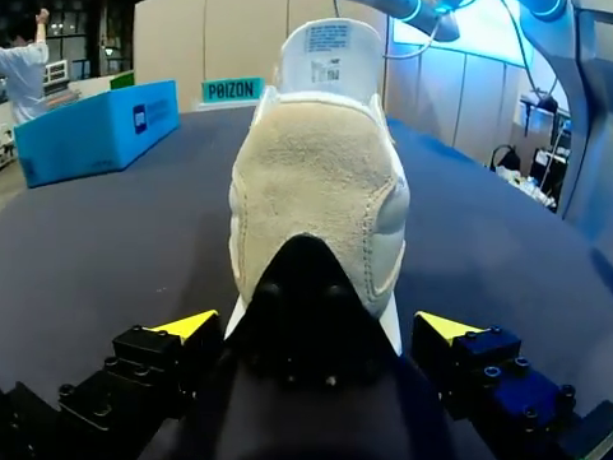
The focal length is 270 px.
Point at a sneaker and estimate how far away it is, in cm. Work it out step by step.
Position in the image: (319, 189)
Edges: (232, 173), (408, 186)
Size in pixels = sqrt((408 - 232)^2 + (186 - 173)^2) = 176 px
True size ≈ 6.8 cm
Depth = focal length * true size / size in pixels = 270 * 6.8 / 176 = 10.4 cm
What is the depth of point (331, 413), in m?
0.100
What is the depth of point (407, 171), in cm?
37.1
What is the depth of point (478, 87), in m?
2.016
